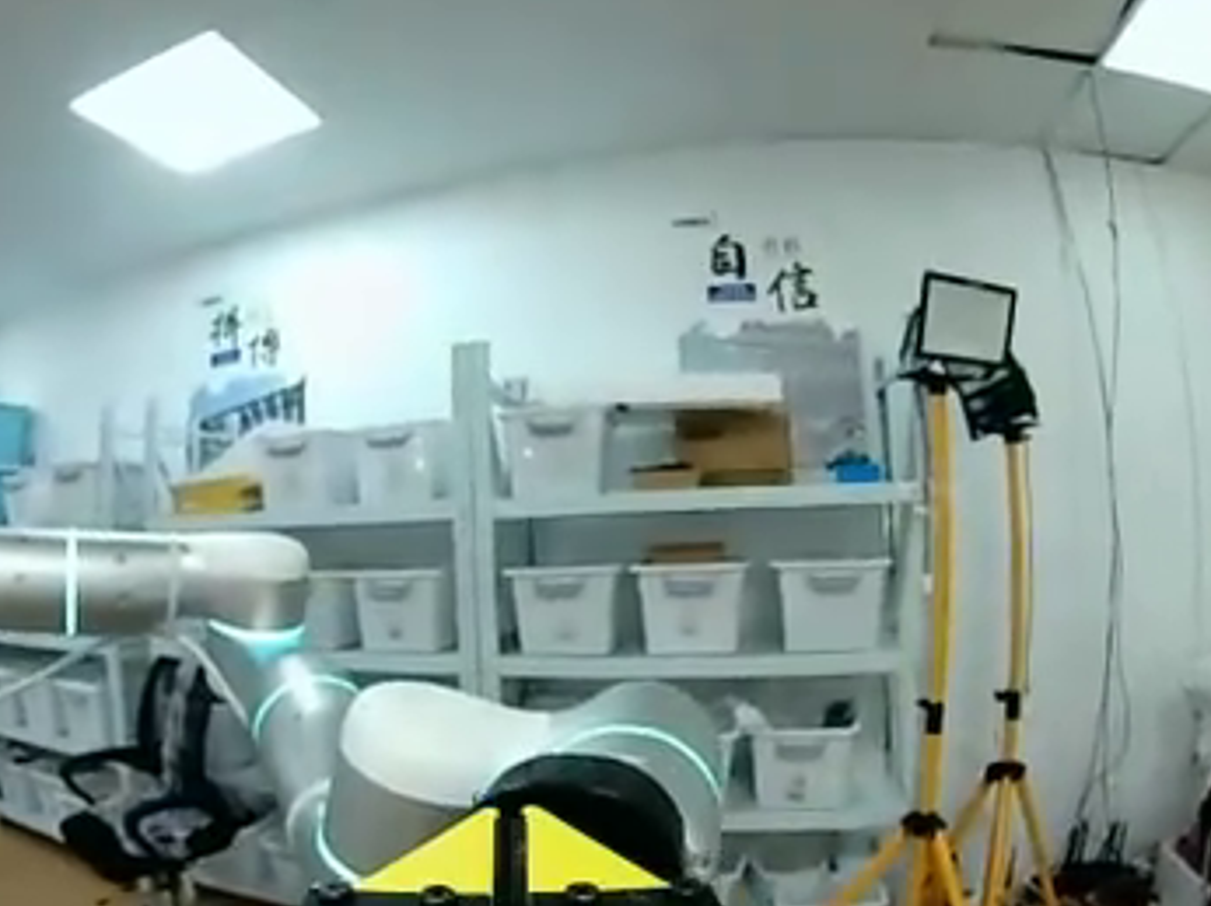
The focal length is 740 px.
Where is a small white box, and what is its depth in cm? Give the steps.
Location: (565, 606)
Endpoints: (516, 610), (614, 610)
Size in the image = 614 - 516 = 98 px
Actual size: about 25.2 cm
Distance from the camera = focal length * actual size / size in the image = 740 * 25.2 / 98 = 190.3 cm
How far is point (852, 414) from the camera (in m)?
2.129
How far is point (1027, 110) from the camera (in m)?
1.689
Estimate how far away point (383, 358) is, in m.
2.599
